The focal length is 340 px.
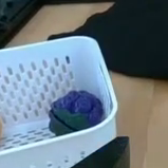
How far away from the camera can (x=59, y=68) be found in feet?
1.160

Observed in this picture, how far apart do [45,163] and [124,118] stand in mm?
145

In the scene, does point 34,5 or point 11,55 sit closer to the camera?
point 11,55

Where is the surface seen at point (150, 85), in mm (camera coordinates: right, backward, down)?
(79, -402, 1)

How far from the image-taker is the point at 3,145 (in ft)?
1.175

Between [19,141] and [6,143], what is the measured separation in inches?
0.47

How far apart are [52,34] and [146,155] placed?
0.321m

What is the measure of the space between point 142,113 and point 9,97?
5.27 inches

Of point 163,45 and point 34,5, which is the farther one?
point 34,5

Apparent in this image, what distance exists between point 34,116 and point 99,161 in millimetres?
295

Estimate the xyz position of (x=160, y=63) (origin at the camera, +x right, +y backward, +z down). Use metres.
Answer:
(0.091, -0.405, -0.024)

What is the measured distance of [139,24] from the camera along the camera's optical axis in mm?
507

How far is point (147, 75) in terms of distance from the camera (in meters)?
0.412

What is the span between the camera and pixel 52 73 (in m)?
0.358

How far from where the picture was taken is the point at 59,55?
0.348 m

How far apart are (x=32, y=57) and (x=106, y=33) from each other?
18.7cm

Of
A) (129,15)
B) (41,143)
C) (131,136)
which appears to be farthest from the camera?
(129,15)

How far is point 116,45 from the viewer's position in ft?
1.546

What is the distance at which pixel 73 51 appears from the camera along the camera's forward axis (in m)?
0.345

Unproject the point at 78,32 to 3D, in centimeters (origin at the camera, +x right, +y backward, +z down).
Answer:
(-0.5, -53.1, -7.7)

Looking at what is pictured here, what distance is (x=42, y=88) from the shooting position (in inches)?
14.25

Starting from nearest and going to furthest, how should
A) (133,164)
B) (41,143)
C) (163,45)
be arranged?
(41,143)
(133,164)
(163,45)

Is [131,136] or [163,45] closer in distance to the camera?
[131,136]
